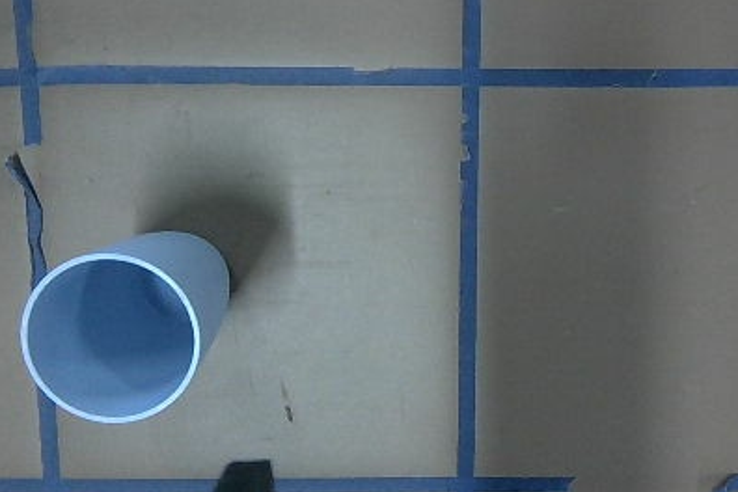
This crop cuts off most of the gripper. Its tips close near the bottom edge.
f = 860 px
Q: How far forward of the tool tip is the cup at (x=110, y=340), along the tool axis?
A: roughly 10.9 inches
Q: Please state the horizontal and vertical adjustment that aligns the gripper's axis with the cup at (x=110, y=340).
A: left by 7.7 inches and down by 2.4 inches
